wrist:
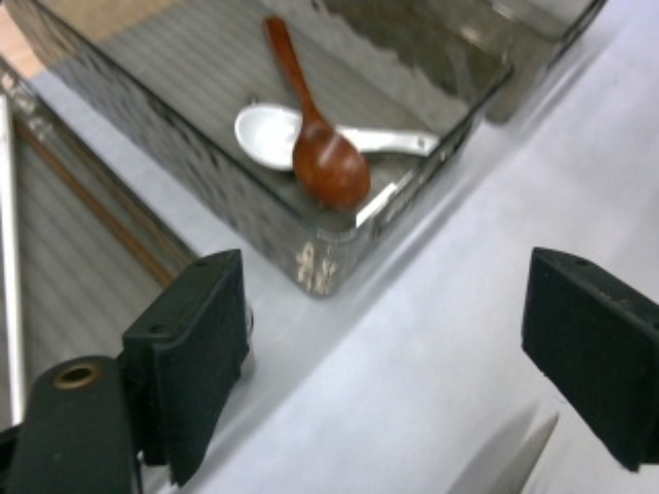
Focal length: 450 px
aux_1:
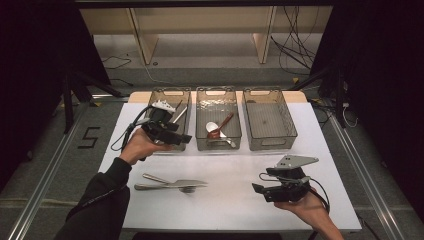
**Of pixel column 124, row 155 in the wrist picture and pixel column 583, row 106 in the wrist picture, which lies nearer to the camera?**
pixel column 124, row 155 in the wrist picture

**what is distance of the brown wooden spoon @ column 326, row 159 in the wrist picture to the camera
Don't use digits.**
twenty-five centimetres

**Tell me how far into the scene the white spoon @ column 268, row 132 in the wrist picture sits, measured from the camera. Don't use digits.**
twenty-seven centimetres

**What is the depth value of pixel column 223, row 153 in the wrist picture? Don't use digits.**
nineteen centimetres

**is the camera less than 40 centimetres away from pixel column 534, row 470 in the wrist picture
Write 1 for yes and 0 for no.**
1

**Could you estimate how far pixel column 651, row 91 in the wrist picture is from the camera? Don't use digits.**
thirty-five centimetres

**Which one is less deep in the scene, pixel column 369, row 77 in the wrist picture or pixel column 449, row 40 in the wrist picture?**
pixel column 449, row 40 in the wrist picture

